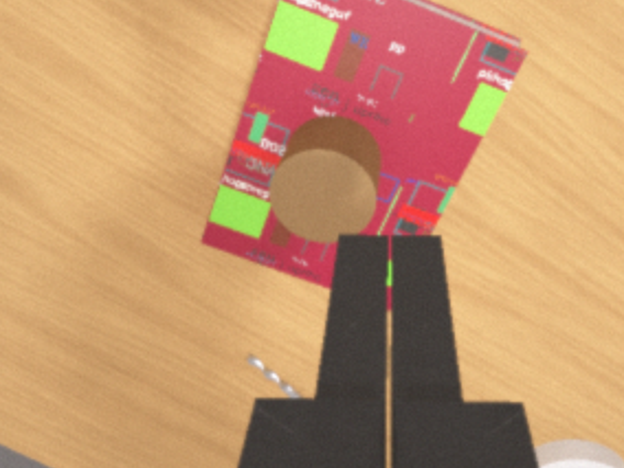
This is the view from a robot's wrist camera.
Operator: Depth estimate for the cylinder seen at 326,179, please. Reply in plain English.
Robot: Approximately 0.288m.
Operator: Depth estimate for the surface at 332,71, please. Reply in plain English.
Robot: Approximately 0.300m.
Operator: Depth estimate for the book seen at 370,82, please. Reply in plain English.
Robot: Approximately 0.300m.
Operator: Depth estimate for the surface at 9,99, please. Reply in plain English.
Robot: Approximately 0.368m.
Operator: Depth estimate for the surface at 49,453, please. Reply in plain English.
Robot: Approximately 0.553m.
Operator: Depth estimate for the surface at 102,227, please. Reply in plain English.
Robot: Approximately 0.411m.
